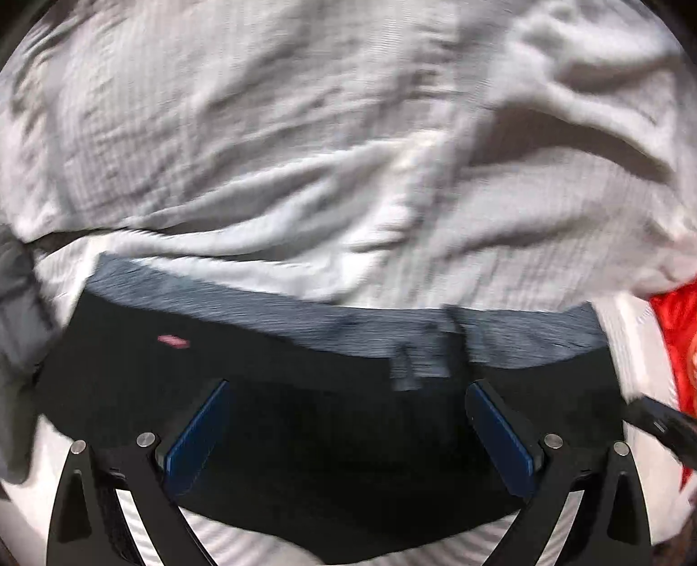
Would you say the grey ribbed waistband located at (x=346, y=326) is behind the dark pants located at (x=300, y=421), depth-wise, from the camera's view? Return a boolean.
true
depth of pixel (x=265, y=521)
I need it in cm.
11.0 centimeters
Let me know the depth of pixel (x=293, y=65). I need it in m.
0.155 meters
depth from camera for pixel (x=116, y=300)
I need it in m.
0.197 meters
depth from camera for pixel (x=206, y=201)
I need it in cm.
21.4 centimeters
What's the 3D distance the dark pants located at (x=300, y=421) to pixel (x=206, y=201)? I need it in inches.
7.7 inches
